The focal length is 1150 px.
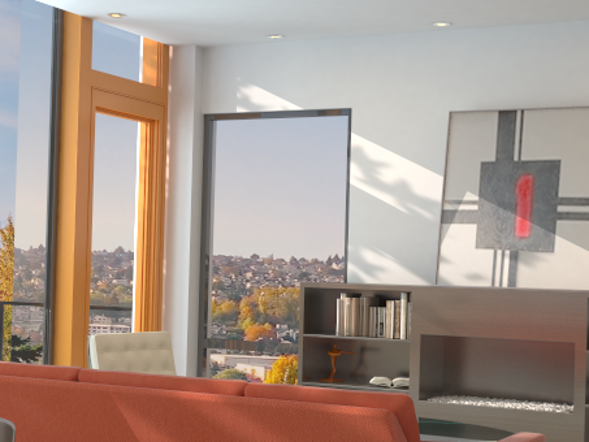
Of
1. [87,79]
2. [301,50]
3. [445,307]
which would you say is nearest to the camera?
[445,307]

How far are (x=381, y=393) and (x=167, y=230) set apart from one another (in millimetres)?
6121

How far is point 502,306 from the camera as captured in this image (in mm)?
8030

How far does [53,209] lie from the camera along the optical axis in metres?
8.77

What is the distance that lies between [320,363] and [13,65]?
10.6 ft

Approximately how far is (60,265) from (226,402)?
191 inches

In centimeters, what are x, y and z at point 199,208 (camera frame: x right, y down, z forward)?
(-82, -11, 995)

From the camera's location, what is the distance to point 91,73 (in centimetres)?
893

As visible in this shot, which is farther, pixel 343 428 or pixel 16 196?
pixel 16 196

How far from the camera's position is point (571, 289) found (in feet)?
26.7

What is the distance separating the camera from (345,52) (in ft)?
30.8

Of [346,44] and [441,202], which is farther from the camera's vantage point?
[346,44]

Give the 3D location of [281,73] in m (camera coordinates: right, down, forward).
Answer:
(-0.11, -1.23, 9.65)

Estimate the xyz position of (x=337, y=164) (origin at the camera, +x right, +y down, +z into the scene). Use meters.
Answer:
(0.35, -0.46, 9.47)

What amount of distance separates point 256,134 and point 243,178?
0.39 m

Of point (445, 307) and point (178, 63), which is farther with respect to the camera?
point (178, 63)

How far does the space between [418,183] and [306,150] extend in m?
1.06

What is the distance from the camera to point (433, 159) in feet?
29.6

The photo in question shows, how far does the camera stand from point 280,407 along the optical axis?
410 cm

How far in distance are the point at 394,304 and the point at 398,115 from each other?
5.34 feet

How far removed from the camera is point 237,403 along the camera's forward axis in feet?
13.7

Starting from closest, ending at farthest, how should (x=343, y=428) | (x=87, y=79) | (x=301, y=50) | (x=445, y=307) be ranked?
(x=343, y=428) < (x=445, y=307) < (x=87, y=79) < (x=301, y=50)

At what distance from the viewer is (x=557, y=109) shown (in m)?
8.48
